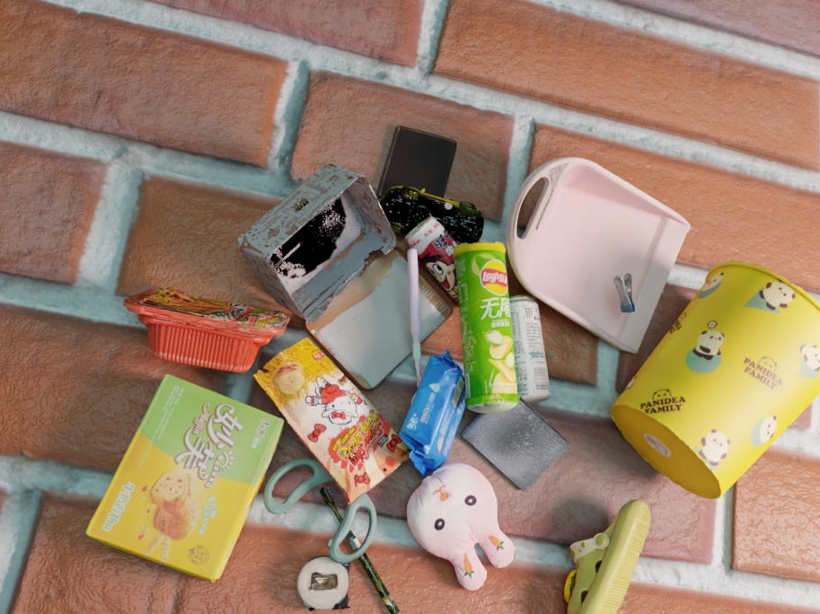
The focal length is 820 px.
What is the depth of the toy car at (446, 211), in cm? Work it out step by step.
Opposite edges: (382, 208), (484, 220)
Physical size: about 14.6 cm
Size in pixels = sqrt((484 - 382)^2 + (220 - 208)^2) = 103 px
Depth = focal length * physical size / size in pixels = 820 * 14.6 / 103 = 116.2 cm
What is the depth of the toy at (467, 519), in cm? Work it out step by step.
Opposite edges: (429, 474), (503, 568)
Physical size: about 15.6 cm
Size in pixels = sqrt((503 - 429)^2 + (568 - 474)^2) = 120 px
Depth = focal length * physical size / size in pixels = 820 * 15.6 / 120 = 106.6 cm
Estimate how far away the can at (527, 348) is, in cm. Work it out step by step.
Opposite edges: (522, 295), (535, 402)
Physical size: about 15.1 cm
Size in pixels = sqrt((535 - 522)^2 + (402 - 295)^2) = 108 px
Depth = focal length * physical size / size in pixels = 820 * 15.1 / 108 = 114.6 cm
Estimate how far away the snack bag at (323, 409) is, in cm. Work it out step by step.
Opposite edges: (281, 351), (383, 480)
Physical size: about 21.1 cm
Size in pixels = sqrt((383 - 281)^2 + (480 - 351)^2) = 164 px
Depth = focal length * physical size / size in pixels = 820 * 21.1 / 164 = 105.5 cm
